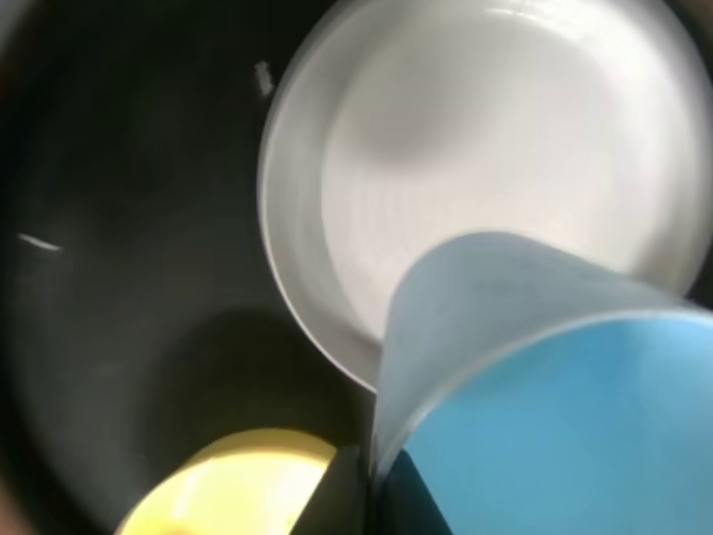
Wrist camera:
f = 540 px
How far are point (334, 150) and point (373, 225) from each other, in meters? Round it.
It's about 0.04 m.

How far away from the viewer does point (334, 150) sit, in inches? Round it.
It's roughly 9 in from the lens.

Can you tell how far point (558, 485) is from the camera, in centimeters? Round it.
The camera is 14 cm from point (558, 485).

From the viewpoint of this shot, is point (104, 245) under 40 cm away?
yes

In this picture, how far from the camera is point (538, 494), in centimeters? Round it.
I'd estimate 14 cm.

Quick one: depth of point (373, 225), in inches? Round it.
The depth is 10 in.

